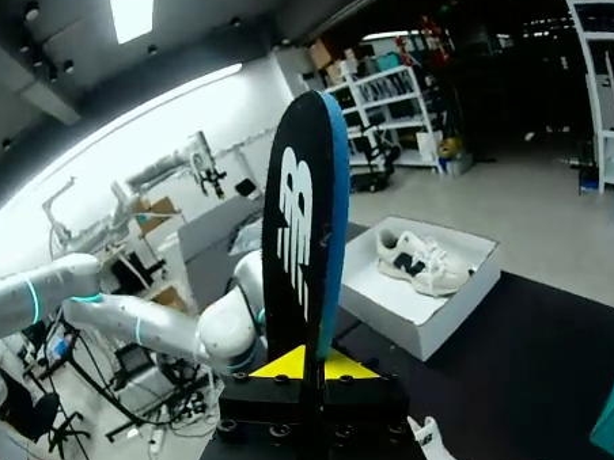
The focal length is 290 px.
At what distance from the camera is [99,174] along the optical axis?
363.3 centimetres

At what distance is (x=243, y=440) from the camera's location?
0.062 metres

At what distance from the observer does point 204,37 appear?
3905 millimetres

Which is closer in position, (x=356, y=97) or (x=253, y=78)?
(x=356, y=97)

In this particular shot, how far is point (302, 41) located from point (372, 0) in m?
1.813

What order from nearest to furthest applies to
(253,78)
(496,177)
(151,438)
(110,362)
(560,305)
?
(560,305), (151,438), (110,362), (496,177), (253,78)

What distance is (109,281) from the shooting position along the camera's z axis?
141.20 inches

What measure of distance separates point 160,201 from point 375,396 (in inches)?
171.92

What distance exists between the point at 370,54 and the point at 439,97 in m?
1.797

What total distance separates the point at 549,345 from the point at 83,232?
2.068 m

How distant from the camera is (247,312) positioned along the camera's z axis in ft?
1.532

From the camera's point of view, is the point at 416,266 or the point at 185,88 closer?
the point at 416,266

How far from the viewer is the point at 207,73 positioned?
4080mm

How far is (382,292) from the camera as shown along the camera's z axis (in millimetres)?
704

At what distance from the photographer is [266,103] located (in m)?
4.623

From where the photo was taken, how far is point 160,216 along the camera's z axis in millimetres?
3676

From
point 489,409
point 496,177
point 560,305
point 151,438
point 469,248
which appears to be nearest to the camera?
point 489,409

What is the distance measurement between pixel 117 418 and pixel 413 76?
4474mm

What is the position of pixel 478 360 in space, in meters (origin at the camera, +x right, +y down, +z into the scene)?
(0.308, 0.231, 0.411)

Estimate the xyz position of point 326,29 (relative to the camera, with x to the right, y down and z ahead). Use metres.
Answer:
(0.295, -3.381, 3.967)

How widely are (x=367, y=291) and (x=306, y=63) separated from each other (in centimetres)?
519.0

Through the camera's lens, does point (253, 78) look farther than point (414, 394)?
Yes

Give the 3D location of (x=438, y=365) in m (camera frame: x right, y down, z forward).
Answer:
(0.240, 0.247, 0.446)
